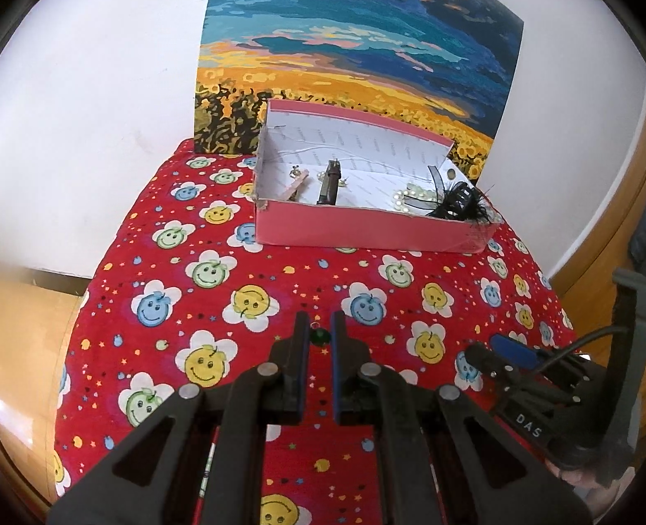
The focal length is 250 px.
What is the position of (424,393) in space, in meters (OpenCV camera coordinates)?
(0.031, 0.039, 0.065)

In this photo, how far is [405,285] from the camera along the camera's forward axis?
21.8 cm

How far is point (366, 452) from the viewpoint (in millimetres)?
120

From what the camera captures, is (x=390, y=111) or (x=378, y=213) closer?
(x=378, y=213)

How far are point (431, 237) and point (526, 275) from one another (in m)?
0.191

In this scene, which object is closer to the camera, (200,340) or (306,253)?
(200,340)

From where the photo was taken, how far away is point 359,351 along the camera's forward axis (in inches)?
3.44

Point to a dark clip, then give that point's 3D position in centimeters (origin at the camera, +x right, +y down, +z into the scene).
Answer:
(329, 182), at (0.5, -6.6, 20.1)

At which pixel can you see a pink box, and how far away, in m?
(364, 230), 0.216 m

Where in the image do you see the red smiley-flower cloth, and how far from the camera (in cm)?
(281, 284), 19.3 cm

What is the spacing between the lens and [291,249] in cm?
21.9

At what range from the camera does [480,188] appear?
18.53 inches

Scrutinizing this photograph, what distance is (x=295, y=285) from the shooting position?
0.640 feet

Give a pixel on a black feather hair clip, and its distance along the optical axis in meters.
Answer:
(459, 201), 0.239 meters

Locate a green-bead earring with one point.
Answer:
(320,336)

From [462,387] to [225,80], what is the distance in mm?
421

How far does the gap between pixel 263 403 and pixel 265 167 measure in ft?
0.983

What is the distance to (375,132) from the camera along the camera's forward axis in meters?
0.305

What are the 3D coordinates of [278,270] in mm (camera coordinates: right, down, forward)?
(-35, 6, 201)

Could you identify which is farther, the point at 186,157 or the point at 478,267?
the point at 186,157

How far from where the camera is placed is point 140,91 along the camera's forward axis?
26.0cm

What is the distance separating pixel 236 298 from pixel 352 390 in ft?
0.423

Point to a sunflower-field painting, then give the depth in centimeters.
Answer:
(356,64), 26.0 centimeters
